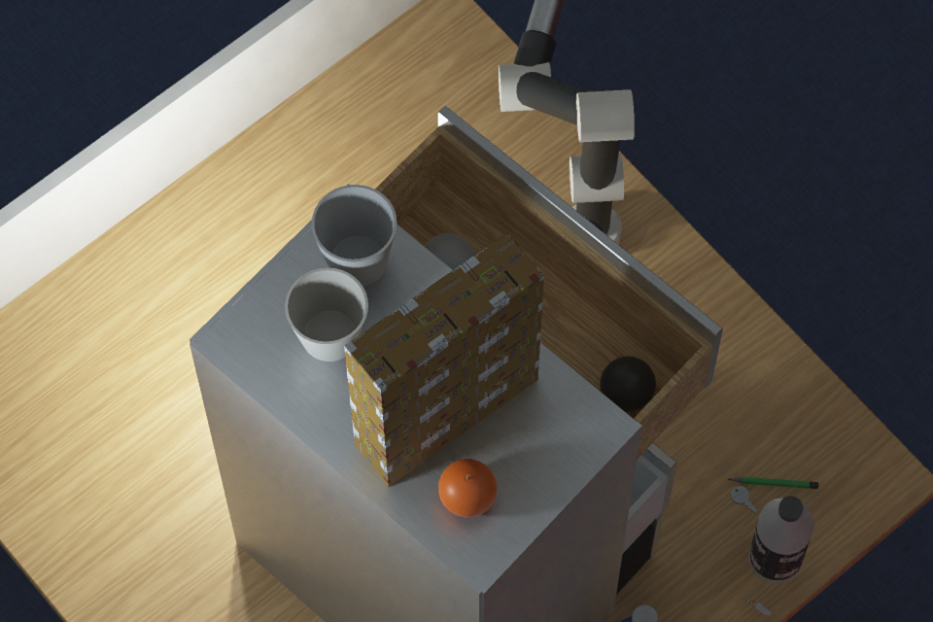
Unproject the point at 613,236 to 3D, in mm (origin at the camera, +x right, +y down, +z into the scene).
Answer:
(200, -101, 3836)

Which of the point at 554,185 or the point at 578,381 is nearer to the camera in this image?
the point at 578,381

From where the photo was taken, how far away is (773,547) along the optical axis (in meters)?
3.555

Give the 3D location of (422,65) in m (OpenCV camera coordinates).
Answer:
(-0.062, -0.346, 3.981)

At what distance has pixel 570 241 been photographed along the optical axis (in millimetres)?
3179

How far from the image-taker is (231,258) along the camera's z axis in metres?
3.863

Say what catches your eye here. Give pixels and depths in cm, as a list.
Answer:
- box (445, 359): 281.1 cm

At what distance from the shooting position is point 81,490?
3.729m

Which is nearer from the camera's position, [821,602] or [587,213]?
[587,213]

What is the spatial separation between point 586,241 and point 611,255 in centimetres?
4.0

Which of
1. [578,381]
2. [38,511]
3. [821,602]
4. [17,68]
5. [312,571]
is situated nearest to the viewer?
[578,381]

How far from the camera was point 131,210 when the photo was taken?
3.886 meters

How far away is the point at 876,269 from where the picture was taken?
463.6 cm

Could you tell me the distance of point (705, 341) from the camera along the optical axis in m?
3.123

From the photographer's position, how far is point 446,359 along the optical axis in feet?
9.229

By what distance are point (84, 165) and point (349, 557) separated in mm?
725

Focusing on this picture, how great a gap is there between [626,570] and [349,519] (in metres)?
0.581

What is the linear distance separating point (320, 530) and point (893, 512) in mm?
848
